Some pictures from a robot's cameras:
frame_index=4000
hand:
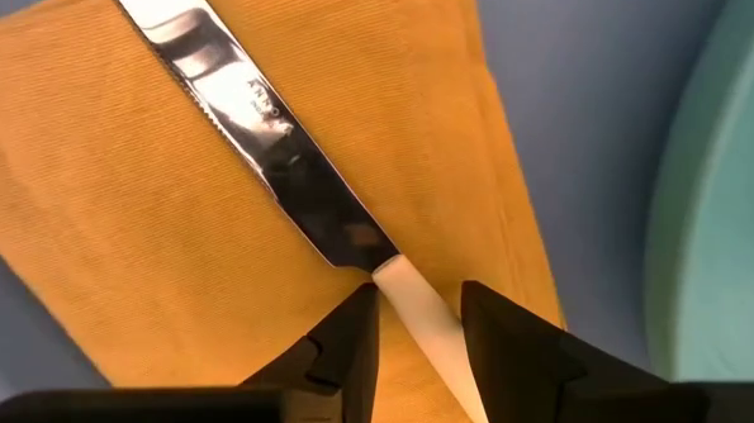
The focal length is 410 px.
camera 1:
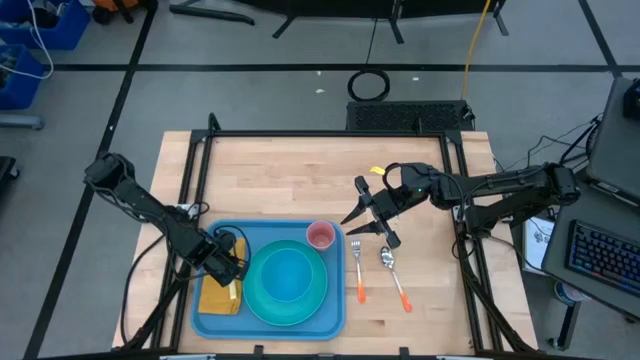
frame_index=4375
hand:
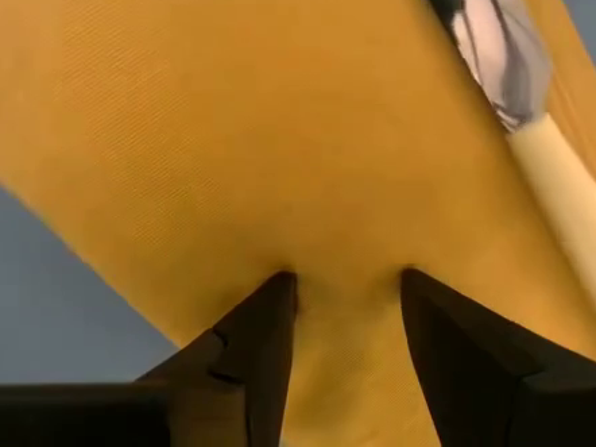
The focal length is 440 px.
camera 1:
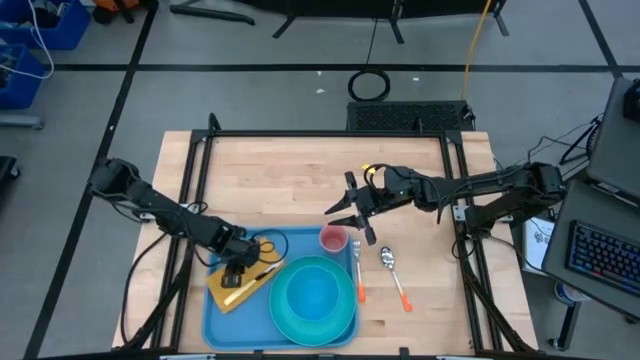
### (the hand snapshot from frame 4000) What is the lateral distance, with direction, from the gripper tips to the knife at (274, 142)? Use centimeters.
left: 3.5

